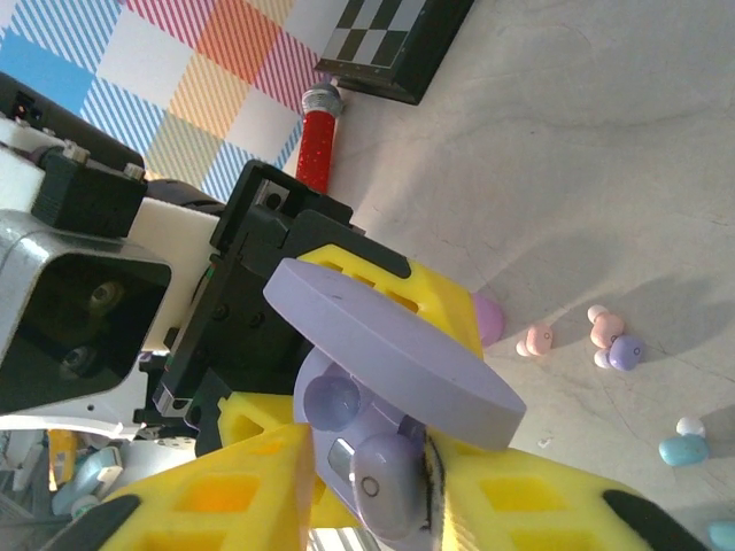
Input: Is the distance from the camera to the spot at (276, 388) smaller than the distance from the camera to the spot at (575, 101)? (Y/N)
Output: Y
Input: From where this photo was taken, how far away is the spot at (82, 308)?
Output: 10.5 cm
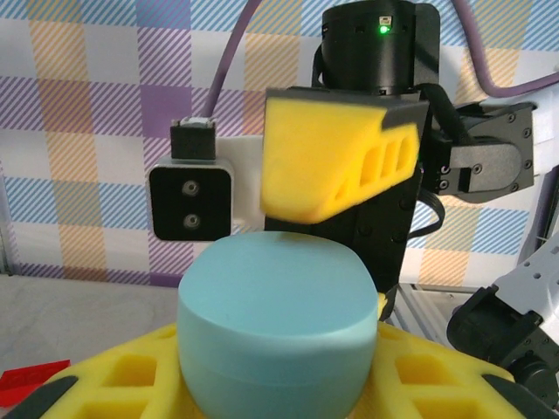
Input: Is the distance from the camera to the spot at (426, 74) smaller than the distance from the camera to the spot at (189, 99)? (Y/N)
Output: Y
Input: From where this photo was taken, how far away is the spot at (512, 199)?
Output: 62.1 cm
